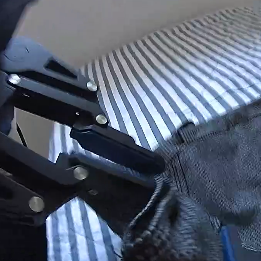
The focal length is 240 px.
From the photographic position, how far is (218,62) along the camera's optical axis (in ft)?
1.381

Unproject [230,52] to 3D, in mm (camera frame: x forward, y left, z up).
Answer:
(438, -193, 166)

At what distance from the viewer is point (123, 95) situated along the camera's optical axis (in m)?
0.449

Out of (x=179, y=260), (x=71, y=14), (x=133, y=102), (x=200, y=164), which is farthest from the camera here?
(x=71, y=14)

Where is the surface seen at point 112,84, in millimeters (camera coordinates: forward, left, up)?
(504, 40, 97)

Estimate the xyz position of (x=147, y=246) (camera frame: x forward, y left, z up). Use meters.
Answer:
(0.076, -0.005, -0.040)

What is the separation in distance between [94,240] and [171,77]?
316 mm

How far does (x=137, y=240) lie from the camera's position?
0.253 ft

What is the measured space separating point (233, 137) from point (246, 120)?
3.0cm

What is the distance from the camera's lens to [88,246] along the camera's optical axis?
0.238 m

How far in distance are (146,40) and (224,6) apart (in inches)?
12.43

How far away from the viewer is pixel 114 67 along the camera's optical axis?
57.9 centimetres

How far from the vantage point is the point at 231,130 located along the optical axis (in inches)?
9.84

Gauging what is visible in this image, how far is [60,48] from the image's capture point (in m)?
0.672

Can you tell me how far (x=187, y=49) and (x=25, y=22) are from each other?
47.1 centimetres

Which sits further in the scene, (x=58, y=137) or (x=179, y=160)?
(x=58, y=137)

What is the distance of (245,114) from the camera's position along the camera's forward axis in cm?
25.7

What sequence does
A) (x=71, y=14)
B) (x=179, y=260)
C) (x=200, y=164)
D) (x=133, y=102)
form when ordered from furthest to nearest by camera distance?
(x=71, y=14), (x=133, y=102), (x=200, y=164), (x=179, y=260)

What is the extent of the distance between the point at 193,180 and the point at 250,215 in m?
0.067

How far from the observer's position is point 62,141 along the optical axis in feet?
1.342

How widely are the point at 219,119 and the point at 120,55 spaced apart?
1.420 feet

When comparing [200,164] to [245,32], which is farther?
[245,32]
